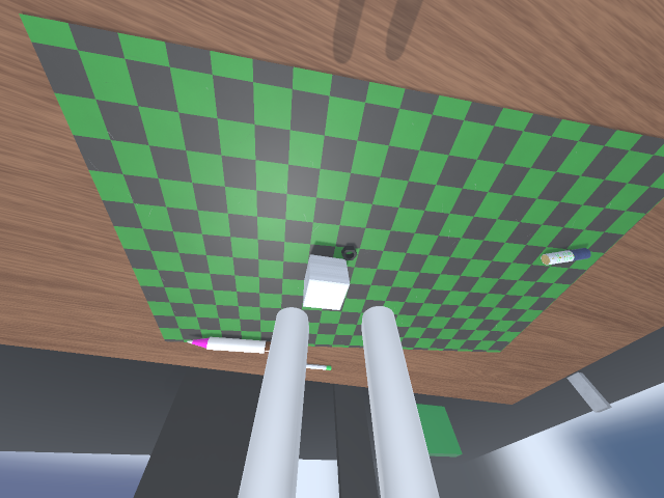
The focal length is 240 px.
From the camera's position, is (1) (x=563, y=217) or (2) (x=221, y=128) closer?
(2) (x=221, y=128)

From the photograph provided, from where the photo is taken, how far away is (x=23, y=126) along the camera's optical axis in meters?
0.20

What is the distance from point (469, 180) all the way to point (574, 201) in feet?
0.44

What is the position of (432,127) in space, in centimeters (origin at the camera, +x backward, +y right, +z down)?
(-21.5, 8.9, -10.8)

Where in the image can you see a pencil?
(319, 366)

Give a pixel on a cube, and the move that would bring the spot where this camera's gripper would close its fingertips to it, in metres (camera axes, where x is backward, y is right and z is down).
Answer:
[325, 282], offset (-0.162, -0.009, 0.007)

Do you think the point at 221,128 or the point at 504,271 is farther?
the point at 504,271

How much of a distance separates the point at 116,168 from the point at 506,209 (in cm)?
39.7

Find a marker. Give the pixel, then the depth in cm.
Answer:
(232, 344), 37.6 cm

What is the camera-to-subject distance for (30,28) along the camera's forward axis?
16.3 centimetres

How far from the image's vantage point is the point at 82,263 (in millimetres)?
286

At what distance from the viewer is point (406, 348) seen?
0.44m

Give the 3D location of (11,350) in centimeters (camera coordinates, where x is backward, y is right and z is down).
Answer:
(-166.4, -220.0, 69.5)

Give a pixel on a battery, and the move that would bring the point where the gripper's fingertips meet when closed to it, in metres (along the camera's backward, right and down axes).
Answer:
(565, 256), offset (-0.205, 0.294, -0.020)

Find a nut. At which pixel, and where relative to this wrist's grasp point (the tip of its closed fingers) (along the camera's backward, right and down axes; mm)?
[351, 255], offset (-194, 22, -21)

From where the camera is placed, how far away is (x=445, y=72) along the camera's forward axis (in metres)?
0.19

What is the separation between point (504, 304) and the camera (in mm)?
378

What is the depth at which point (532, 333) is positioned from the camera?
44.0 centimetres

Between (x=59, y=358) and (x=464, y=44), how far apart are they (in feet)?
9.10

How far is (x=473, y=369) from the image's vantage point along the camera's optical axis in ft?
1.69

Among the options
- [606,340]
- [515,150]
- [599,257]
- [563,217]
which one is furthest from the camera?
[606,340]

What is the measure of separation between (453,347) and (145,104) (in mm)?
540
